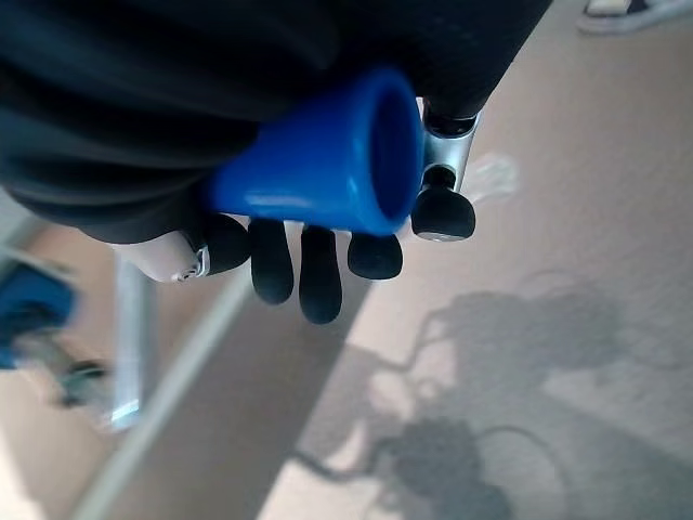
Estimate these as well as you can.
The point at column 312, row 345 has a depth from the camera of 55 cm.
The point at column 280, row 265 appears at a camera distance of 12 cm.
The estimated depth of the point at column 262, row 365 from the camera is 56 cm.
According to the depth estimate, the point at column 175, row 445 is 54 cm from the camera.
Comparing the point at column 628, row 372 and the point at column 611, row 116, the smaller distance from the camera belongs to the point at column 628, row 372.
